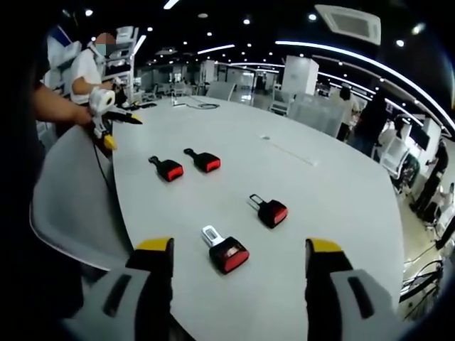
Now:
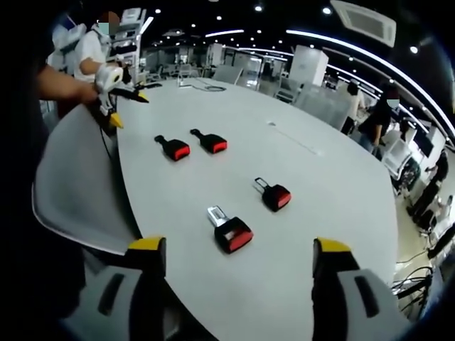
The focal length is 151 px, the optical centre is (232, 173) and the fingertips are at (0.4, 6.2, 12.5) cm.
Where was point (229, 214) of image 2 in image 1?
[224, 233]
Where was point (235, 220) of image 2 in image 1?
[230, 240]
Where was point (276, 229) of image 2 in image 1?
[274, 246]
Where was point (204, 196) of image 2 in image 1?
[198, 216]
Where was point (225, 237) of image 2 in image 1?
[220, 258]
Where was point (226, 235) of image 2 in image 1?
[221, 255]
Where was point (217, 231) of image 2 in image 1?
[212, 251]
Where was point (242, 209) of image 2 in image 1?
[238, 228]
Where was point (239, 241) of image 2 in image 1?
[235, 261]
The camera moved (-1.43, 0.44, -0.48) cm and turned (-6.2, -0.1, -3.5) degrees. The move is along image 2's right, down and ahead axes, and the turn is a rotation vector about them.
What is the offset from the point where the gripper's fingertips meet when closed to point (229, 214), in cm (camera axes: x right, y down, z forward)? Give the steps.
In image 1: (224, 233)
Lens distortion: small
With the camera's turn undone = (224, 233) rotated by (6.2, 0.1, 3.5) degrees = (222, 214)
Disparity in x = 222 - 229 = -7 px, too small to triangulate
Estimated depth ≈ 27.2 cm
Right of the camera ≈ -0.5 cm
Down from the camera ≈ 7.6 cm
From the fingertips = (right, down, depth) - fingertips = (-0.5, 7.6, 27.2) - (0.4, 6.2, 12.5) = (-0.9, 1.4, 14.7) cm
Is that point where the fingertips would close? no
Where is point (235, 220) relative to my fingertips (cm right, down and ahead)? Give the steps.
In image 1: (230, 240)
Lens distortion: small
With the camera's turn undone = (230, 240) rotated by (6.2, 0.1, 3.5) degrees = (227, 221)
Disparity in x = 227 - 235 = -8 px, too small to triangulate
Estimated depth ≈ 23.4 cm
Right of the camera ≈ 0.5 cm
Down from the camera ≈ 7.6 cm
From the fingertips = (right, down, depth) - fingertips = (0.5, 7.6, 23.4) - (0.4, 6.2, 12.5) = (0.1, 1.4, 10.9) cm
Is that point where the fingertips would close? no
